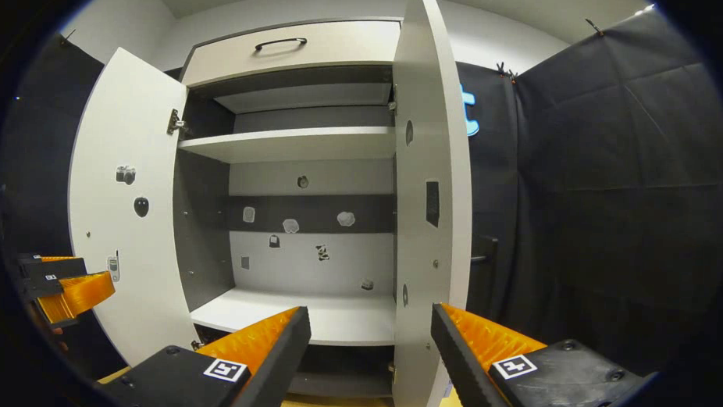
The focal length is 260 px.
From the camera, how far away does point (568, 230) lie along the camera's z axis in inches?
26.90

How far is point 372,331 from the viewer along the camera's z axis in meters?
0.470

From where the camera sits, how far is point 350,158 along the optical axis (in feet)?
2.285

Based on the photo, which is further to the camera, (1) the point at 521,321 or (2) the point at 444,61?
(1) the point at 521,321

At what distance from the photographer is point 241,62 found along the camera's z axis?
1.312 ft

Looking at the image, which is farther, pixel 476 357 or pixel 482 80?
pixel 482 80

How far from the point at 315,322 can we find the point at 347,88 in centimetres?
62.4

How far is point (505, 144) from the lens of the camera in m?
0.976

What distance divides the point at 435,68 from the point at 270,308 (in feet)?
2.131

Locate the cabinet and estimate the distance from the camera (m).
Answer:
(304, 206), 0.719 m

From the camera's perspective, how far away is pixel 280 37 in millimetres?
405

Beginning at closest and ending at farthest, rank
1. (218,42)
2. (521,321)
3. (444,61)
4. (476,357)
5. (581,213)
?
1. (476,357)
2. (444,61)
3. (218,42)
4. (581,213)
5. (521,321)

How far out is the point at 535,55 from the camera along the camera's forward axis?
1041 mm

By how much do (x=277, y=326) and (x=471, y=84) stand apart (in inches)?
49.63

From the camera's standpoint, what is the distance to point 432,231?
21.4 cm

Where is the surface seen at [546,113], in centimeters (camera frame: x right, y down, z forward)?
(78.4, -42.8, 78.6)

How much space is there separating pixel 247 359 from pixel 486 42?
1.660 metres

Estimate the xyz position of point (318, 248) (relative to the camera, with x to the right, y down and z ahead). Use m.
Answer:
(-0.128, 0.149, 0.719)
